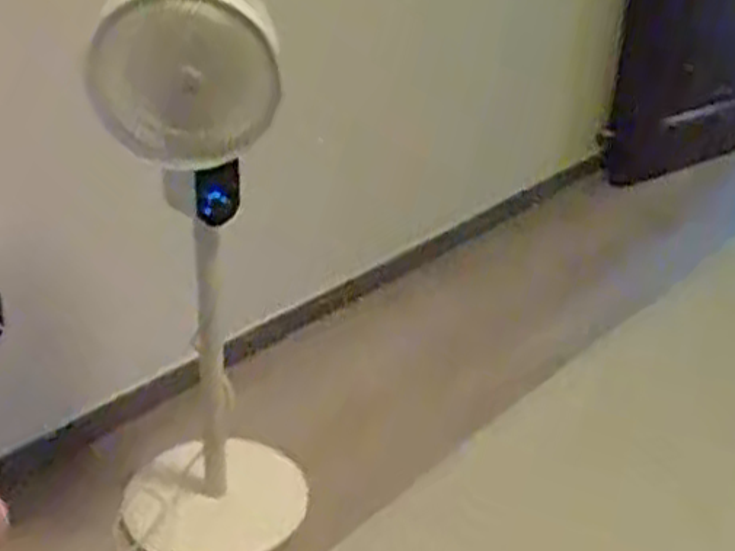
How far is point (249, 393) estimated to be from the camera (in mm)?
1835

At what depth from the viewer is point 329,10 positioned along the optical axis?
1077mm

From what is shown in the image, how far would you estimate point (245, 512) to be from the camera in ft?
5.575

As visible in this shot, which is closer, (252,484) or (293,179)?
(293,179)

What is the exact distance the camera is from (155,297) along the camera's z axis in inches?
62.26

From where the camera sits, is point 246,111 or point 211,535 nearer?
point 246,111

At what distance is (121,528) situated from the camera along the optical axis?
1.692 metres

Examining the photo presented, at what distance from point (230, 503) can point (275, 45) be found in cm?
85.4

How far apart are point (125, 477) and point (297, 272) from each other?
1.692ft

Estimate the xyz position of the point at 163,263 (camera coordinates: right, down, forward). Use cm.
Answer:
(-30.9, -1.8, 154.2)

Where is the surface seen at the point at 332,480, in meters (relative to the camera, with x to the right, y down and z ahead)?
(-0.063, 0.371, 1.842)

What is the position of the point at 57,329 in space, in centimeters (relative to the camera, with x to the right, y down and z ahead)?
(-50.0, 8.7, 164.8)

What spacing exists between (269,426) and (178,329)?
0.293 metres

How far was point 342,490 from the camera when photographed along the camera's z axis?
5.989 feet

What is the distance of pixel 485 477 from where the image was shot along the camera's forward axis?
4.153ft

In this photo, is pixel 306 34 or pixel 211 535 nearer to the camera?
pixel 306 34

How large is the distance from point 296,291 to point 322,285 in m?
0.053

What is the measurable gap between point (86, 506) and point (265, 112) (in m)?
0.809

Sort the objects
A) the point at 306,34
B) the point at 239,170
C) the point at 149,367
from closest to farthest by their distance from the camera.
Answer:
the point at 306,34, the point at 239,170, the point at 149,367

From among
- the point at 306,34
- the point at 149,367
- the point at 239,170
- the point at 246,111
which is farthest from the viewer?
the point at 149,367

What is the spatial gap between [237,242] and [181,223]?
87 millimetres

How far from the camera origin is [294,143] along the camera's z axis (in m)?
1.271

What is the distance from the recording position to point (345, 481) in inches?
71.58
